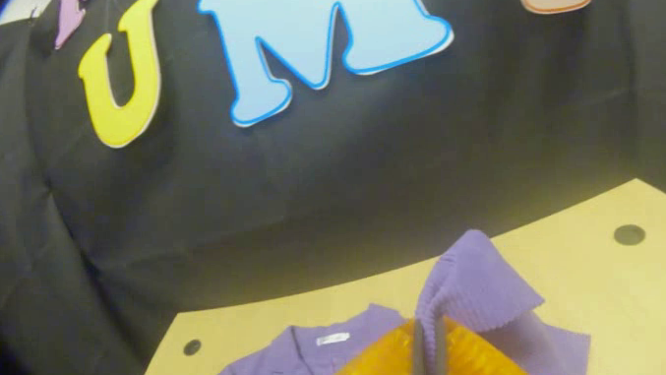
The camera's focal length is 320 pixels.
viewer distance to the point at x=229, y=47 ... 43.4 cm
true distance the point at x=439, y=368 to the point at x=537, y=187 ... 44.7 cm
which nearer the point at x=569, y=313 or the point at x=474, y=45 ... the point at x=569, y=313
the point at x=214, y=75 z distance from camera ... 45.9 cm
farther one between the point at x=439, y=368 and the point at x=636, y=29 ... the point at x=636, y=29
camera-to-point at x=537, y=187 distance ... 42.3 cm
